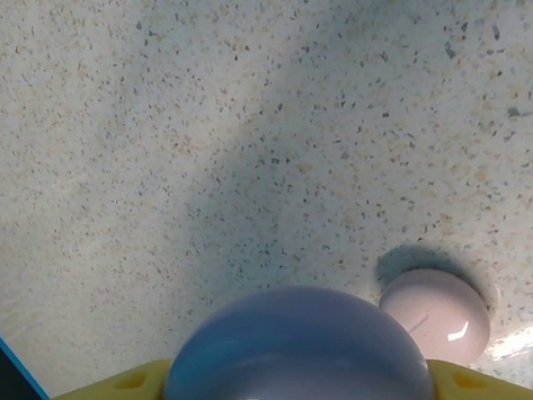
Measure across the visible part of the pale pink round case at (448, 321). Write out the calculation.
Real size ≈ 4.7 cm
Edges: (403, 273), (480, 355)
Size in the image = √((480 - 403)² + (355 - 273)²) = 112 px
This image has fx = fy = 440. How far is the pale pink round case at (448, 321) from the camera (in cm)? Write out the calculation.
Distance from the camera = focal length × real size / size in the image = 440 × 4.7 / 112 = 18.5 cm
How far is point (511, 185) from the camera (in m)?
0.169
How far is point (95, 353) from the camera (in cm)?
46.9
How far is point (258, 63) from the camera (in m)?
0.207
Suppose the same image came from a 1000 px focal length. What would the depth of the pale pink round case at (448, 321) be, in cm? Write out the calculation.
Distance from the camera = focal length × real size / size in the image = 1000 × 4.7 / 112 = 42.0 cm
